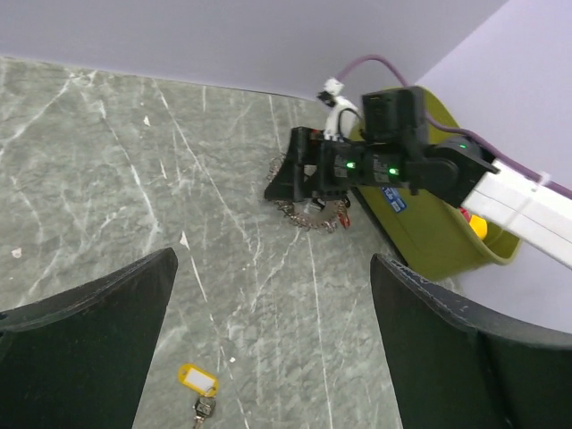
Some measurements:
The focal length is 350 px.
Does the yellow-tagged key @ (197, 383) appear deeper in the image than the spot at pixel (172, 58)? Nope.
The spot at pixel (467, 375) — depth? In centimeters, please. 6.9 centimeters or so.
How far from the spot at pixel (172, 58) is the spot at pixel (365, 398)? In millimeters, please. Around 594 millimeters.
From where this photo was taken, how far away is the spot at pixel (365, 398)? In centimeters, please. I'd say 50.0 centimeters.
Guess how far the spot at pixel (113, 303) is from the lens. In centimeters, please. It's 9.8 centimeters away.
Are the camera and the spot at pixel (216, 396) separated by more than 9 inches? Yep.
